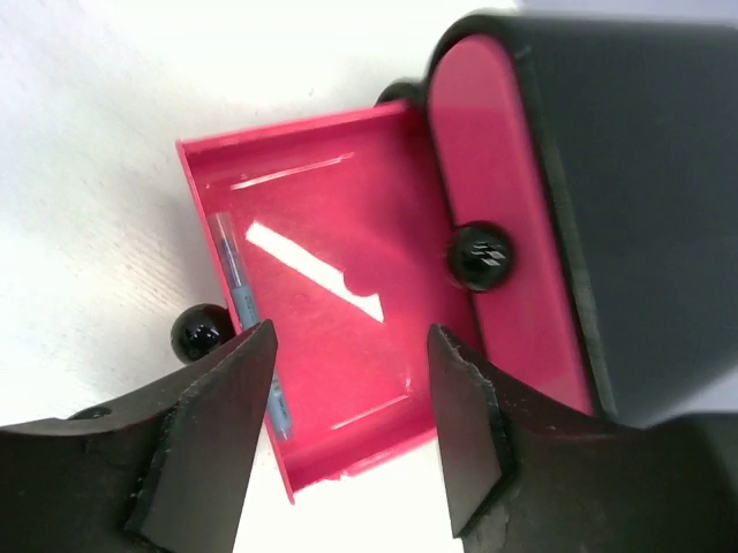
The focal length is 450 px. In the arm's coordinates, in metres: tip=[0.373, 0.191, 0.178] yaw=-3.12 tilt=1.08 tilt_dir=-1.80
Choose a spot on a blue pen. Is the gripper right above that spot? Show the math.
Blue pen: at (221, 227)
Going straight down, the gripper lands at: (252, 338)
Offset right in the image: about -0.031 m
Offset up in the image: about 0.053 m
Image right, in the arm's axes = (cos(yaw), sin(yaw)) = (cos(-3.12), sin(-3.12)) = (-1.000, -0.022)
Image up, in the arm's axes = (-sin(yaw), cos(yaw)) = (0.022, -1.000)
Move = offset right * image right + offset up * image up = -0.031 * (-1.000, -0.022) + 0.053 * (0.022, -1.000) = (0.032, -0.052) m
New position = tip + move = (0.373, 0.191) + (0.032, -0.052) = (0.405, 0.139) m
Length of the move = sqrt(0.032^2 + (-0.052)^2) = 0.061 m
Lined up (within 0.02 m)? 0.061 >= 0.02, so no
